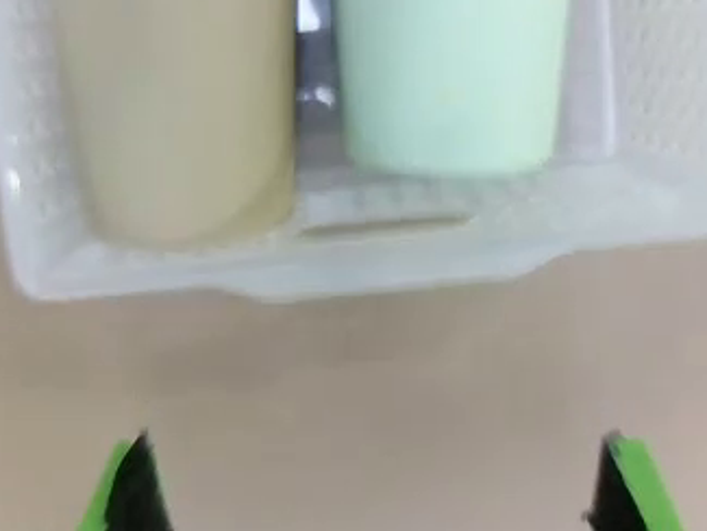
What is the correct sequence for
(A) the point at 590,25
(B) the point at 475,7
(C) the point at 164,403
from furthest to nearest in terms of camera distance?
(C) the point at 164,403 → (A) the point at 590,25 → (B) the point at 475,7

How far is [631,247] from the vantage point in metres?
0.294

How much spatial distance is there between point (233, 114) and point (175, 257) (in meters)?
0.045

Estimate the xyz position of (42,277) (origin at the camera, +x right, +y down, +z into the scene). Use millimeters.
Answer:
(-87, 4, 209)

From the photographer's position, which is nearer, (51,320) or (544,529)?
(51,320)

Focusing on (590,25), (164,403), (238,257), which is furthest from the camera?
(164,403)

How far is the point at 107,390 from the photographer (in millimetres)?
298

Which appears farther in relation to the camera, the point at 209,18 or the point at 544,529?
the point at 544,529

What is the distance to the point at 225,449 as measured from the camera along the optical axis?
30.6cm

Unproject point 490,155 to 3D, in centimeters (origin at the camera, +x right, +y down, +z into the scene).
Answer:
(3.8, -3.0, 21.3)

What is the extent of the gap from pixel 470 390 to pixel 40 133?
18.6 cm

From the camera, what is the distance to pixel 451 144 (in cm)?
21.1

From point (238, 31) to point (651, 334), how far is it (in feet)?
0.667

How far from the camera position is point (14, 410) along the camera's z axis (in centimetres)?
29.8

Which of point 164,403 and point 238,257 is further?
point 164,403

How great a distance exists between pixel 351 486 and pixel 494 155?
16.1 centimetres

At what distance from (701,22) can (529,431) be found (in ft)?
0.574

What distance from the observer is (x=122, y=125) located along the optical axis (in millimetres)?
203

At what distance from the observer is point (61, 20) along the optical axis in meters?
0.197

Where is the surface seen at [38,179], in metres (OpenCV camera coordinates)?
(-0.089, -0.023, 0.210)

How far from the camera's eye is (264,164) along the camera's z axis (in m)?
0.223

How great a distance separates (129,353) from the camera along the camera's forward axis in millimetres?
294
